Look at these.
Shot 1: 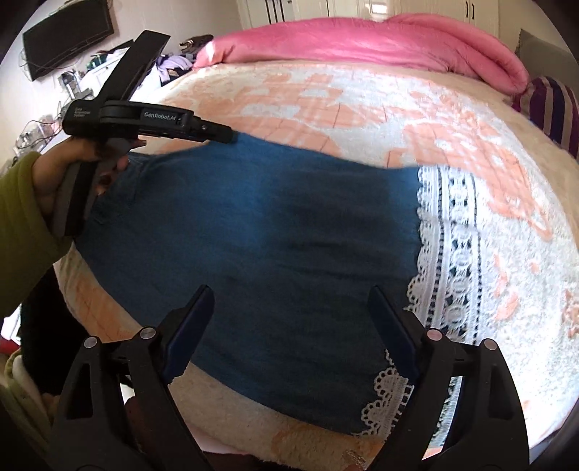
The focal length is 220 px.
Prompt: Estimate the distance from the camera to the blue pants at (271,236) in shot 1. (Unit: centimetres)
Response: 16.3 cm

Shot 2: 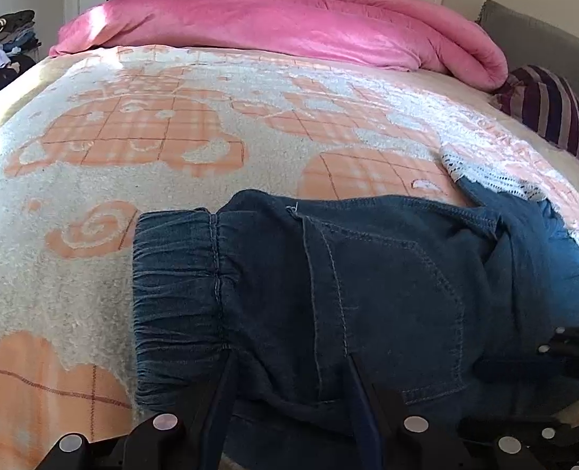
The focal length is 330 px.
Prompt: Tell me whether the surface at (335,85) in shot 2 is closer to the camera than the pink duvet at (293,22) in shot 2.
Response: yes

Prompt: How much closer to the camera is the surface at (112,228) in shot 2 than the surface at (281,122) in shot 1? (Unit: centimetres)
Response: 9.3 cm

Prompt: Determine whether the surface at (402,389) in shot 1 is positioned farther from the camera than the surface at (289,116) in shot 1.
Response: no

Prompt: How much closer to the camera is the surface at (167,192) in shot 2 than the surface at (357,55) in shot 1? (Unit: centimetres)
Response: 32.7 cm

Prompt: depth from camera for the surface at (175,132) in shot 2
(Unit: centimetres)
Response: 30.5 cm

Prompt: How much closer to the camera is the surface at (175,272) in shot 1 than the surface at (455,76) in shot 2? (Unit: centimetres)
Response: 100.2 cm

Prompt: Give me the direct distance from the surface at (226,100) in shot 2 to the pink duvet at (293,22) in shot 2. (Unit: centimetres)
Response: 49.1 cm

